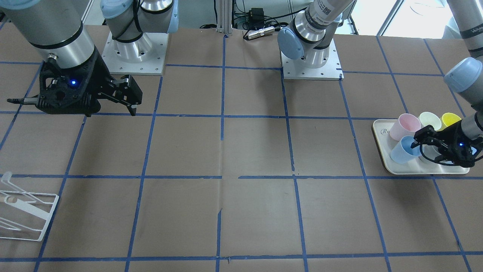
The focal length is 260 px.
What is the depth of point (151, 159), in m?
0.871
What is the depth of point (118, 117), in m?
0.946
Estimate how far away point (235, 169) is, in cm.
87.0
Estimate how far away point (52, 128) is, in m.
0.909
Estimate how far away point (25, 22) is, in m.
0.321
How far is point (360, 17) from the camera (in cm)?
250.8
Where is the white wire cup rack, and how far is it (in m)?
(43, 205), 0.777 m
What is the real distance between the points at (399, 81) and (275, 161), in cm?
66.1
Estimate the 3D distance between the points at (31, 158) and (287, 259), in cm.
86.4
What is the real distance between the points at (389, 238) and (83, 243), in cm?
88.1
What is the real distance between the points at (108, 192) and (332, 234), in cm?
69.0
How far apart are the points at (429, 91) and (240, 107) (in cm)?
78.4
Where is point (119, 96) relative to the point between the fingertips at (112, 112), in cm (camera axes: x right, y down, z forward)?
4.3, -2.4, -6.1
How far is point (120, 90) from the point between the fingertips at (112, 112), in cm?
9.3
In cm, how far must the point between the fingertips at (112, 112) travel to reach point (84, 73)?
17.4
